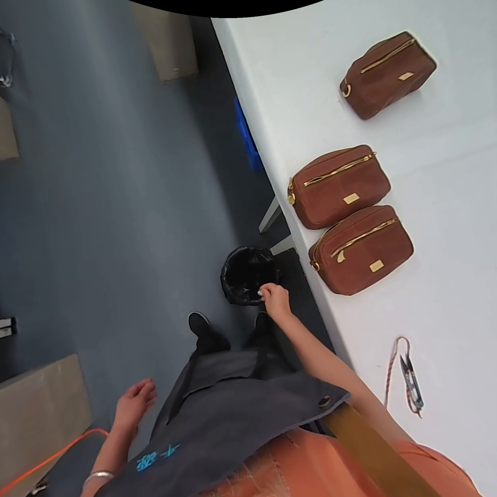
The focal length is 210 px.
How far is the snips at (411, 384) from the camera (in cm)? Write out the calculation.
Endpoints: (401, 355), (418, 415)
Actual size ≈ 13.1 cm
Apparent size = √((418 − 401)² + (415 − 355)²) = 62 px
Depth = focal length × actual size / apparent size = 210 × 13.1 / 62 = 44.4 cm
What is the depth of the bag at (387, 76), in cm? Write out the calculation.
Endpoints: (348, 103), (421, 47)
Actual size ≈ 22.1 cm
Apparent size = √((421 − 348)² + (103 − 47)²) = 92 px
Depth = focal length × actual size / apparent size = 210 × 22.1 / 92 = 50.4 cm
